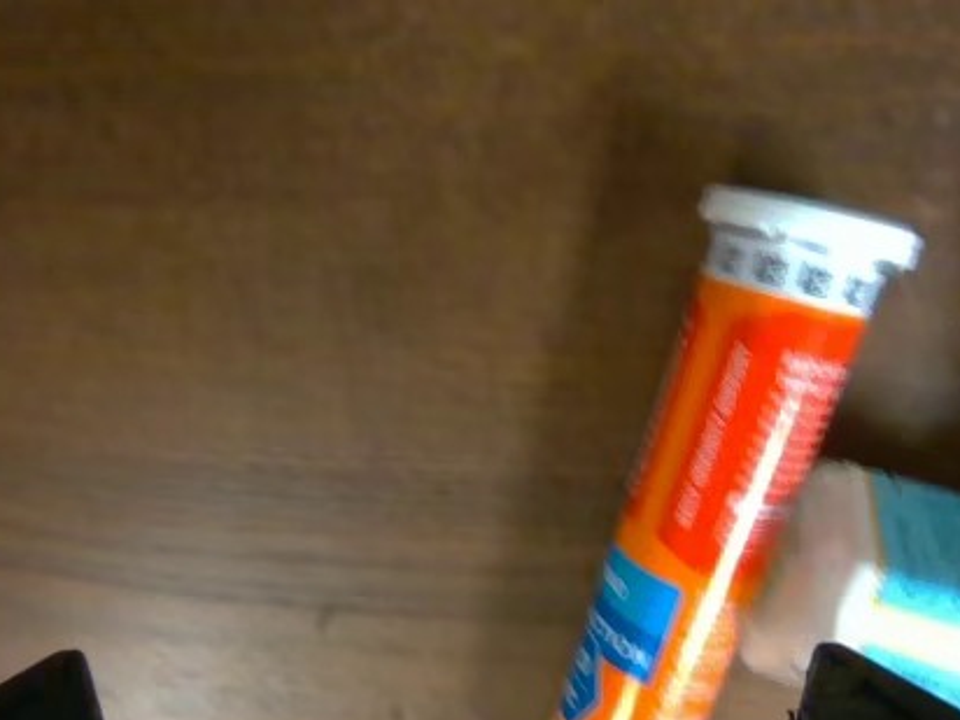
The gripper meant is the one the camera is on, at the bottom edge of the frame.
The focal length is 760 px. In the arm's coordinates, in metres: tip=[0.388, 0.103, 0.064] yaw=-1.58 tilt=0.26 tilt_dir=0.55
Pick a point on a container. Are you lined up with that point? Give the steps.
Container: pixel (805, 255)
Spot straight below the gripper: (500, 503)
Error right in the picture ≈ 0.048 m
Error up in the picture ≈ 0.053 m
Picture right, in the arm's axes = (cos(yaw), sin(yaw)) = (cos(-1.58), sin(-1.58)) = (-0.009, -1.000)
Picture up, in the arm's axes = (-sin(yaw), cos(yaw)) = (1.000, -0.009)
Move = error right * picture right + error up * picture up = 0.048 * (-0.009, -1.000) + 0.053 * (1.000, -0.009) = (0.053, -0.048) m
Target = tip + move = (0.388, 0.103) + (0.053, -0.048) = (0.441, 0.055) m
Length of the move = sqrt(0.053^2 + (-0.048)^2) = 0.072 m
Lined up (within 0.02 m)? 0.072 >= 0.02, so no
